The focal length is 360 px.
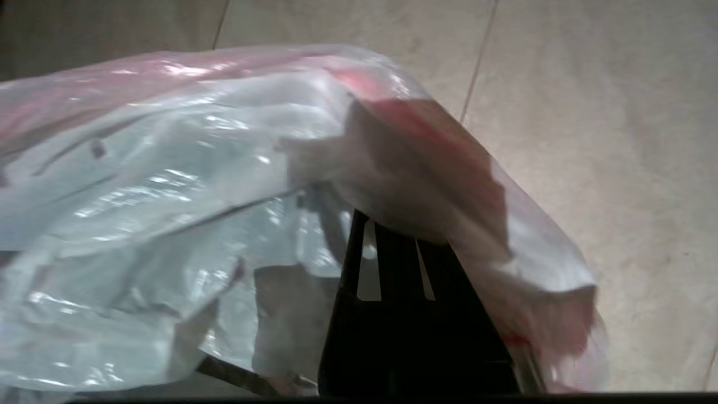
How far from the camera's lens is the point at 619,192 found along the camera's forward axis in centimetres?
37.0

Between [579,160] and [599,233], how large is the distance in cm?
7.9

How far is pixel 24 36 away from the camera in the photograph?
47.0 cm

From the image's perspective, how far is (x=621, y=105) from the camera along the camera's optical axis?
373 mm

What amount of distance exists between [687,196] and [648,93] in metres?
0.112

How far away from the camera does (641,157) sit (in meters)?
0.368

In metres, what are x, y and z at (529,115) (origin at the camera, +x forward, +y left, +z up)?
(0.385, -0.180, 0.094)

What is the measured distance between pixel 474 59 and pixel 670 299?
0.318 metres

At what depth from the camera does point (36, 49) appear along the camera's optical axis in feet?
1.531

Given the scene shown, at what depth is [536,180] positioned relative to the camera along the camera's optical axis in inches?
15.03

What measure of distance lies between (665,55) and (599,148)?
0.115 meters

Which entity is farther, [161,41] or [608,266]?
[161,41]

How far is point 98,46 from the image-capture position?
0.454 m

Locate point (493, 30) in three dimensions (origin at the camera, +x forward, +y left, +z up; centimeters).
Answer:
(39.3, -14.6, 19.0)

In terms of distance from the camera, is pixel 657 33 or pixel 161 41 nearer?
pixel 657 33

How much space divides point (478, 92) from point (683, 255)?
0.265m

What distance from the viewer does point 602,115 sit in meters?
0.375

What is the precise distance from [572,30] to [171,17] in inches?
18.33

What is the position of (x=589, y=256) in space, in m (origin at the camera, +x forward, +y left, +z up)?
(0.373, -0.237, -0.055)

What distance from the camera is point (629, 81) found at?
14.66 inches
